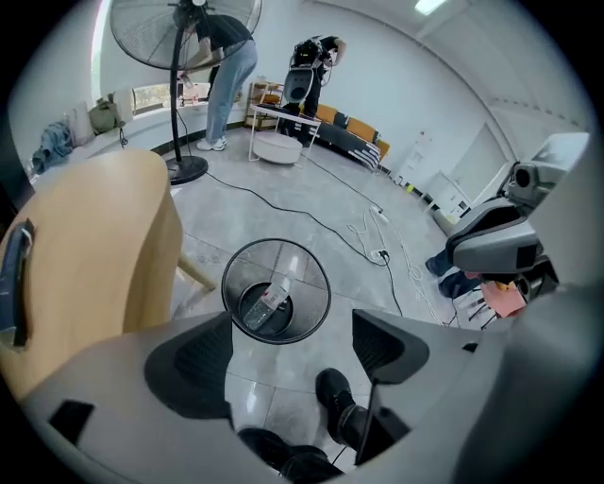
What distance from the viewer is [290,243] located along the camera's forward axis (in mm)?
363

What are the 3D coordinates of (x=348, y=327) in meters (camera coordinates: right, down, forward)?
(0.213, 0.355, 0.533)

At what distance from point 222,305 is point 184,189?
742 mm

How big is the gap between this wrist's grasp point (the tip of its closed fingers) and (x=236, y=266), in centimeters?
25.8

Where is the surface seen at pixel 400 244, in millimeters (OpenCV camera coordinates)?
(861, 8, 1049)

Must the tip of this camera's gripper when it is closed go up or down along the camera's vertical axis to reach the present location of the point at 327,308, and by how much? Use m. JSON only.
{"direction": "down", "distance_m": 0.087}

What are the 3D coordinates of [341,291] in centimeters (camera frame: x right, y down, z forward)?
(19.9, 22.4, 62.9)

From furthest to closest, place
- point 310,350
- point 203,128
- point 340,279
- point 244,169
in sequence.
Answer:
point 203,128 → point 244,169 → point 340,279 → point 310,350

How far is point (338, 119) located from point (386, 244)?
2476 mm

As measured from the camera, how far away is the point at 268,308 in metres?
0.395

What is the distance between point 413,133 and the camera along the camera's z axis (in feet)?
5.926

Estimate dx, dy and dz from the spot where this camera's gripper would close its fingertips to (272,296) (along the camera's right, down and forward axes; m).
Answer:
(-0.084, 0.102, 0.291)

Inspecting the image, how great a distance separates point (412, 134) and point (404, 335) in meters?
3.426

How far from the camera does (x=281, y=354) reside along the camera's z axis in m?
0.410

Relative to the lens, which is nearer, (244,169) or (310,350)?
(310,350)

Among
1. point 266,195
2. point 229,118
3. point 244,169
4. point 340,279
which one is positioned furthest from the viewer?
point 229,118

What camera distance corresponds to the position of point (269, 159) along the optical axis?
1.095 metres

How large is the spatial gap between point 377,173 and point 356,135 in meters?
0.783

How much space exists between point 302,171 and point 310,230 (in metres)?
0.742

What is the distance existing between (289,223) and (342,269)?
378 mm

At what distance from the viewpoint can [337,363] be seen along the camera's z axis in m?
0.432

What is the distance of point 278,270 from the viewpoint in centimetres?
46.3

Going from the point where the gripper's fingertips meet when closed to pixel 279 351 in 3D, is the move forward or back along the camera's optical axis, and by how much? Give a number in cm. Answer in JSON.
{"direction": "forward", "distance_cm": 30.4}

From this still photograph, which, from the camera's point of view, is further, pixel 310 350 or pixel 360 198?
pixel 360 198

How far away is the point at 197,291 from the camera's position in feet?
1.444

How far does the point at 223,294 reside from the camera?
0.241 meters

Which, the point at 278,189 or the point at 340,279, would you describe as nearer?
the point at 340,279
